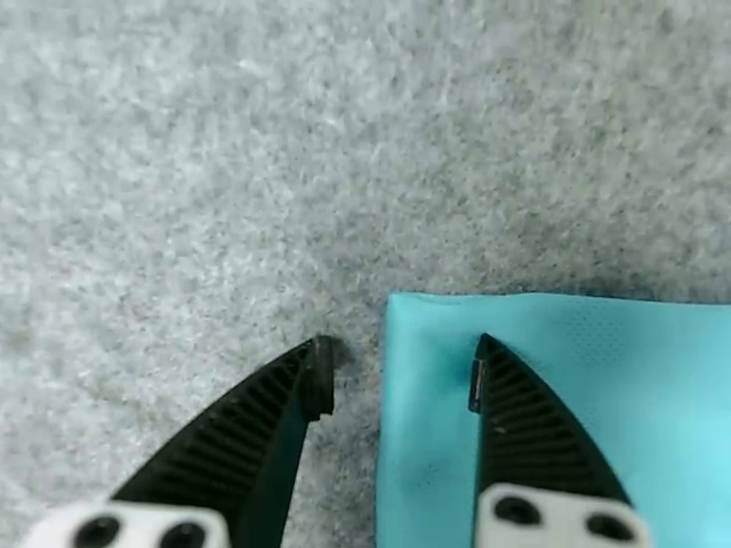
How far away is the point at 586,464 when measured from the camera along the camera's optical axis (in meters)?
0.084

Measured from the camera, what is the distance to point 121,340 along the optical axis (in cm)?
11.9

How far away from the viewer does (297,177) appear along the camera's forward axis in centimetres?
10.9

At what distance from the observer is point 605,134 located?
0.110 m

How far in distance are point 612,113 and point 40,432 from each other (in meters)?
0.148

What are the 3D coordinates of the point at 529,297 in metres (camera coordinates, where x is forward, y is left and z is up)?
(0.117, -0.040, -0.007)

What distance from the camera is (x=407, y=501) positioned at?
4.99 inches

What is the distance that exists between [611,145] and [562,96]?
0.051ft

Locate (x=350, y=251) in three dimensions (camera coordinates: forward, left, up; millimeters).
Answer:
(115, 0, 4)

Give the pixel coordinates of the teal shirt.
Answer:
(594, 424)

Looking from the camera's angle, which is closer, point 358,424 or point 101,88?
point 101,88

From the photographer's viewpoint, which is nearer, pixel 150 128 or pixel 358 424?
pixel 150 128

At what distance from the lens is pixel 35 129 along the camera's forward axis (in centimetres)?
10.4

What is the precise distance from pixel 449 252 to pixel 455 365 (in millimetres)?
26

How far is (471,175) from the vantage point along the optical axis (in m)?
0.111

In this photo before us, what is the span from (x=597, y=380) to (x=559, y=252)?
0.031 meters

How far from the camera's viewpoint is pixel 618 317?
117 mm
